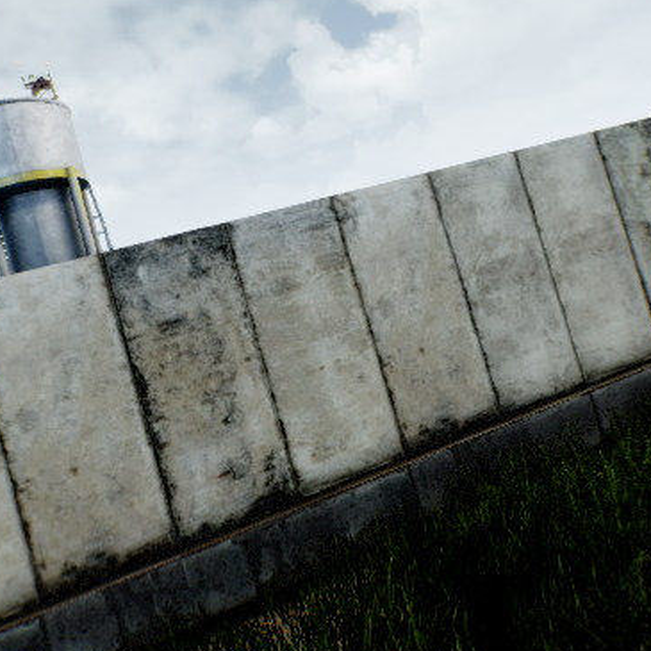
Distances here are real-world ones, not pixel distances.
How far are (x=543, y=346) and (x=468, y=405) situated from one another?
1188 mm

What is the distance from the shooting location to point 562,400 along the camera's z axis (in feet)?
22.6

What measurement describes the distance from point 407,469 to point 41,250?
19725 millimetres

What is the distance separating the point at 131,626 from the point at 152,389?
6.96 ft

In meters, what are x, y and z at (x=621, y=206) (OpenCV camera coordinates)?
(3.76, -1.54, 7.16)

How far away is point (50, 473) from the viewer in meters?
5.46

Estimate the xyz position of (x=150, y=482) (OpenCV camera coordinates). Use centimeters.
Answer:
(-168, 146, 570)

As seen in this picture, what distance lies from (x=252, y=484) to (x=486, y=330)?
307 centimetres

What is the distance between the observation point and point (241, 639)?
522 cm

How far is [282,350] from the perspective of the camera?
6.02m

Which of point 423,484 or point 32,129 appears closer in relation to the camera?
point 423,484

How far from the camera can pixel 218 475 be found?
5874mm

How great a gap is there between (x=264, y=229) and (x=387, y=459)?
9.11 ft

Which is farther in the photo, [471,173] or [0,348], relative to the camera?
[471,173]

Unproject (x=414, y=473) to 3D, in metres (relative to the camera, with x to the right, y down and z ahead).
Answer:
(0.95, 1.54, 6.40)

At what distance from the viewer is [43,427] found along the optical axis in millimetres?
5428

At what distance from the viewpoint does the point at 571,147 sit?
22.8 ft

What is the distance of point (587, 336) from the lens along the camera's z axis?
703 cm

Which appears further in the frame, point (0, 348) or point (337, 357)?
point (337, 357)

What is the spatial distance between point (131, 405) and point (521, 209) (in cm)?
489

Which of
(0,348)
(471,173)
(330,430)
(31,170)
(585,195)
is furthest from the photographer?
(31,170)

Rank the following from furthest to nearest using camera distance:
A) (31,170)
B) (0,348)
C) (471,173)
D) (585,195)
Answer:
(31,170) > (585,195) > (471,173) > (0,348)

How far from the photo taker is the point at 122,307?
5583 mm
